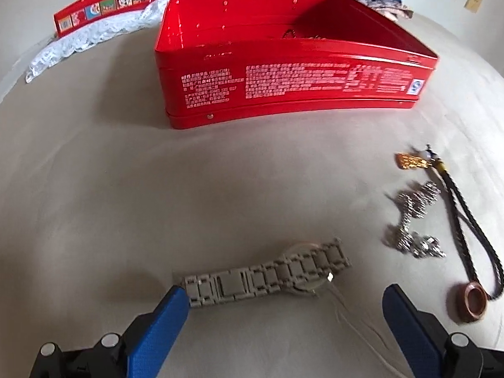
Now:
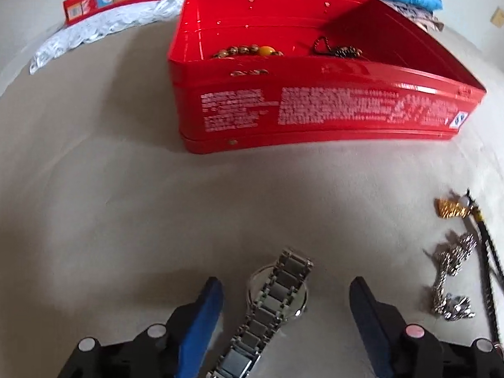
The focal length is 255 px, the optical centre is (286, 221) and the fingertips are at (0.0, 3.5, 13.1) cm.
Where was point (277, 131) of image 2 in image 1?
[246, 105]
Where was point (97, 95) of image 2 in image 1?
[92, 93]
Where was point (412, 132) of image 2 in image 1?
[370, 100]
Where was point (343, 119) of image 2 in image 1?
[301, 91]
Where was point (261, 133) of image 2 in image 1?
[232, 107]
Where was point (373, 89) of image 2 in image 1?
[325, 61]
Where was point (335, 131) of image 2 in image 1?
[296, 102]
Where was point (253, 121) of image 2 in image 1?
[224, 97]
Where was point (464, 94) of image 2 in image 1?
[416, 61]
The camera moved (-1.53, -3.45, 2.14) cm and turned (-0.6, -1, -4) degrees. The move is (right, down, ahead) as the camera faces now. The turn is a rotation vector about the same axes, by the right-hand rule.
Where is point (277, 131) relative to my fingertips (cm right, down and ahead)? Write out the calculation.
In image 1: (246, 105)
Lens distortion: too large to triangulate
Estimated depth: about 15.4 cm
Right of the camera: about -0.6 cm
Down from the camera: about -5.6 cm
Offset = (right, down, depth) - fingertips = (-0.6, -5.6, 15.4) - (0.0, 3.5, 13.1) = (-0.6, -9.1, 2.3) cm
Would closing now pinch that exact spot? no
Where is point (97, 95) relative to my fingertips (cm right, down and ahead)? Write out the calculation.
In image 1: (92, 93)
Lens distortion: too large to triangulate
Estimated depth: about 17.3 cm
Right of the camera: about -18.5 cm
Down from the camera: about -12.3 cm
Offset = (right, down, depth) - fingertips = (-18.5, -12.3, 17.3) - (0.0, 3.5, 13.1) = (-18.5, -15.8, 4.2) cm
Would closing now pinch that exact spot? no
